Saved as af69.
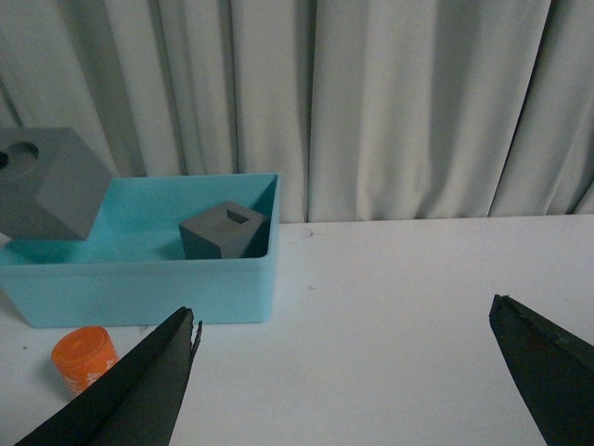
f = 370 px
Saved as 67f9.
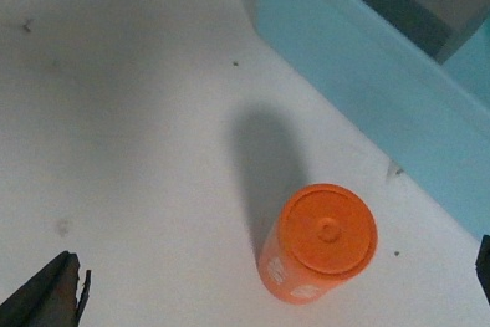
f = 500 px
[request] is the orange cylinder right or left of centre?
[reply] right
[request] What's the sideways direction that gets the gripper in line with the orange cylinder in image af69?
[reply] left
